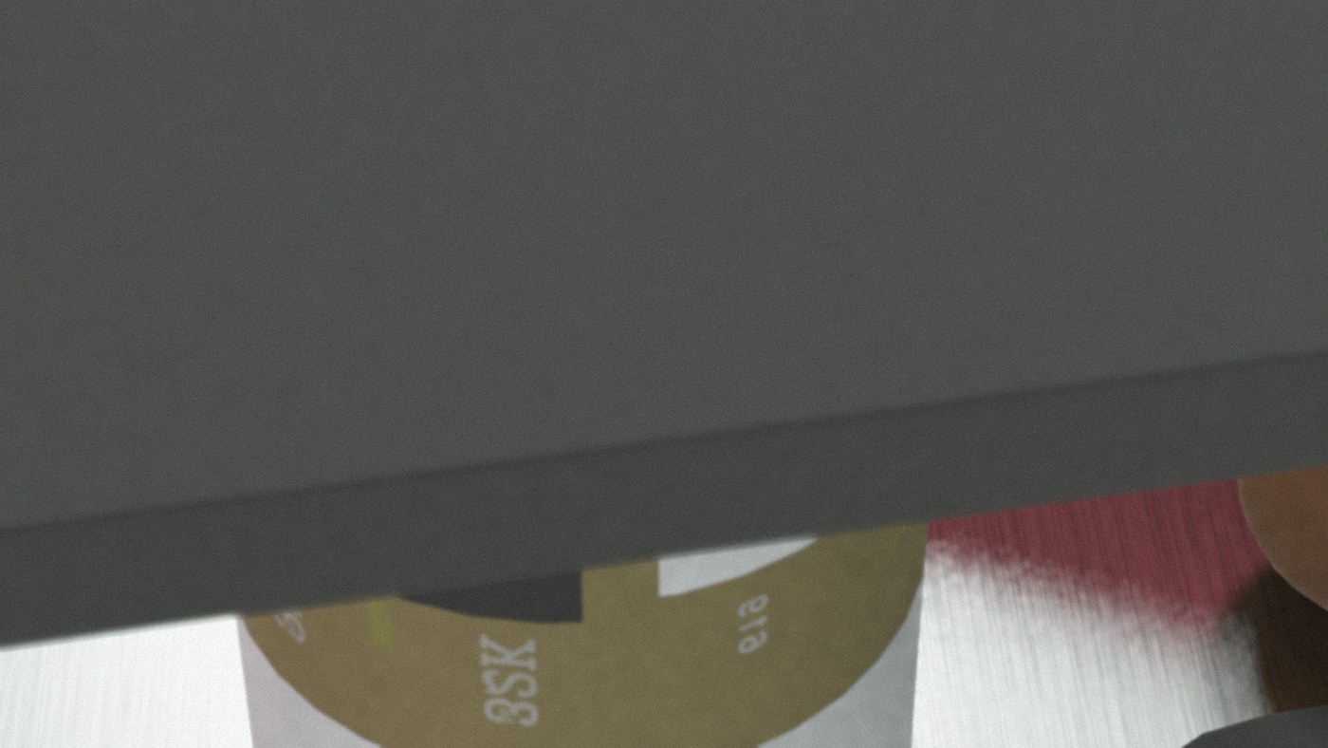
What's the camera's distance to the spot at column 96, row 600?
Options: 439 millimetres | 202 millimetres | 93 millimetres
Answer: 202 millimetres
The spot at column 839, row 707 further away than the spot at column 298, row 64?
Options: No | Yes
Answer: Yes
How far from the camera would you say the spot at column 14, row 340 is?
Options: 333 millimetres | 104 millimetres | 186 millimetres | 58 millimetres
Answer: 186 millimetres
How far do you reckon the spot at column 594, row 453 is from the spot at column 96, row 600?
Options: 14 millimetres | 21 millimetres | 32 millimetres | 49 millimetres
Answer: 32 millimetres
